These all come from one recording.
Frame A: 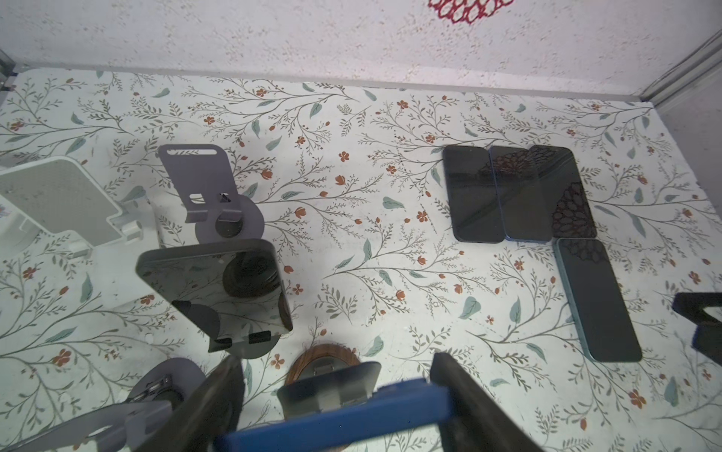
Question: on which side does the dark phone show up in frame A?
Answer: right

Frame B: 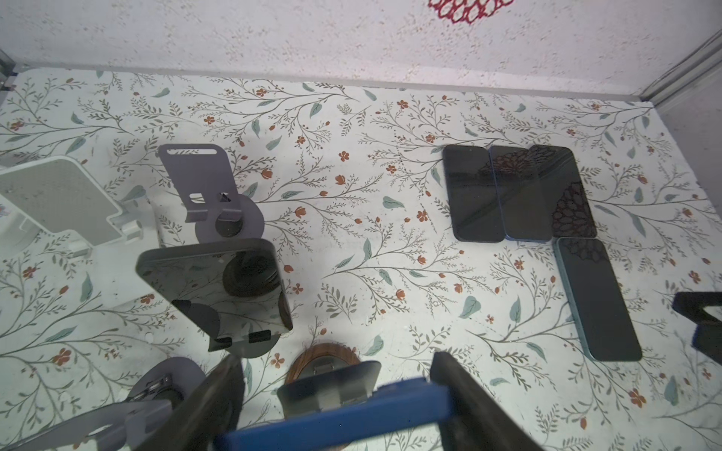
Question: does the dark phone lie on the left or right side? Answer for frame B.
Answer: right

